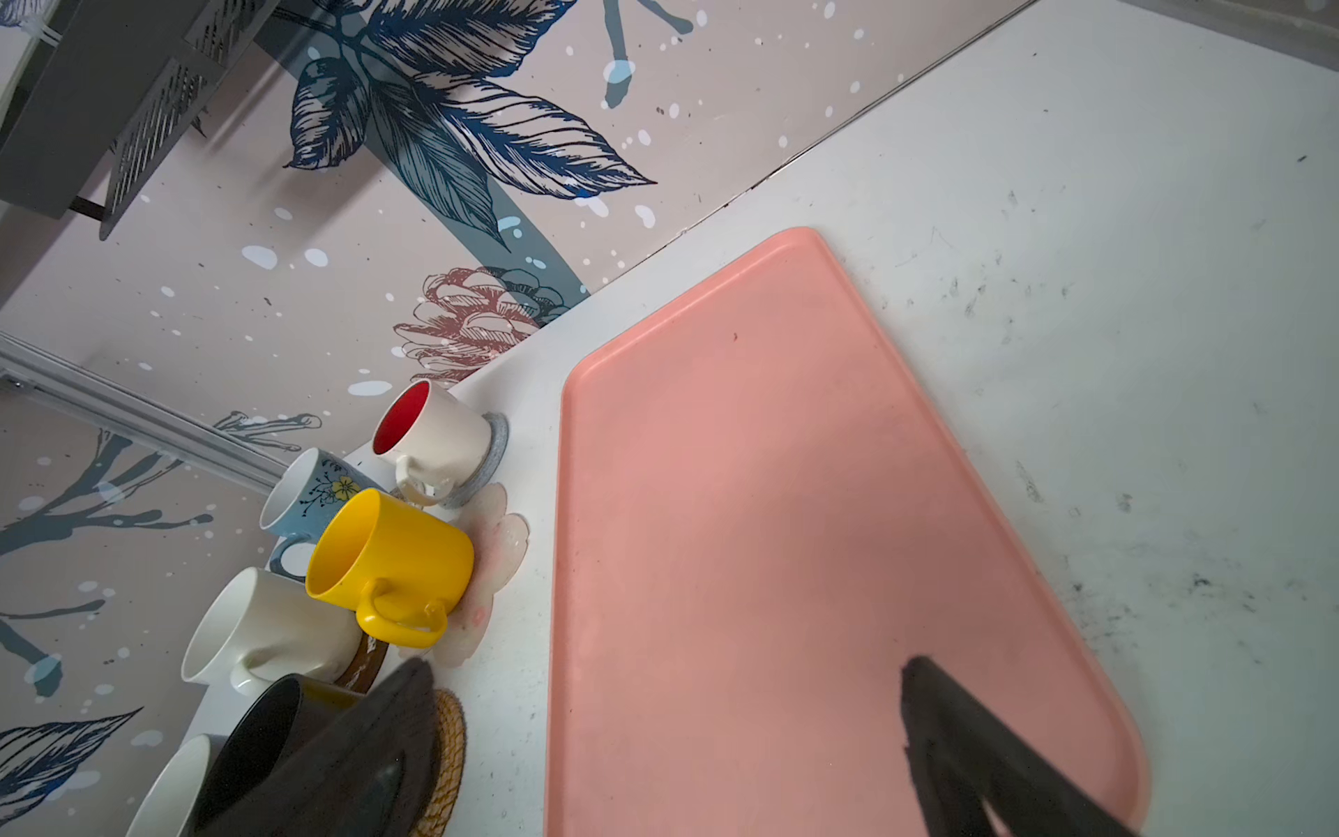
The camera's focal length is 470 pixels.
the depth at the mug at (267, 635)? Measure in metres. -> 0.370 m
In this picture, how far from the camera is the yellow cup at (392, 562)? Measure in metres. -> 0.349 m
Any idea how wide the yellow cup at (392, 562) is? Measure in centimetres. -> 12.0 cm
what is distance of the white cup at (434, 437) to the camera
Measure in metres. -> 0.446 m
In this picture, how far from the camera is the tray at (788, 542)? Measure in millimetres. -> 270 mm
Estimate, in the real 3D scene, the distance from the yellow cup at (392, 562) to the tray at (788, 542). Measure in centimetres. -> 28.7 cm
